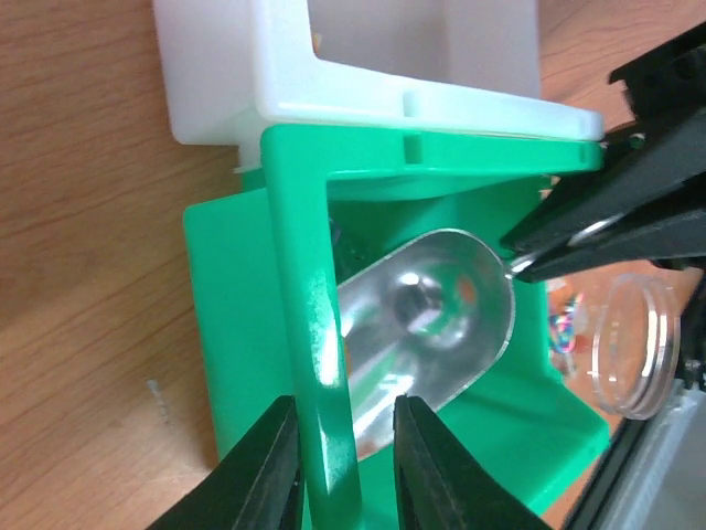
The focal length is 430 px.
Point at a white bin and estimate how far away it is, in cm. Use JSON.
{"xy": [398, 63], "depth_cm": 20.3}
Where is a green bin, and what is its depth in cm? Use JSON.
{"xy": [471, 171], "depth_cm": 11.2}
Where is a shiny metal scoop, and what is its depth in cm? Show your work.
Position in the image: (427, 315)
Edges: (369, 267), (454, 395)
Size in the image = sqrt((454 - 369)**2 + (395 - 267)**2) = 154 px
Real size ~ 5.4 cm
Depth = focal length * real size / size in the image = 430 * 5.4 / 154 = 15.1 cm
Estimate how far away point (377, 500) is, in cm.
14.3
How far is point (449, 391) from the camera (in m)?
0.152
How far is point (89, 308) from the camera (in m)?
0.132
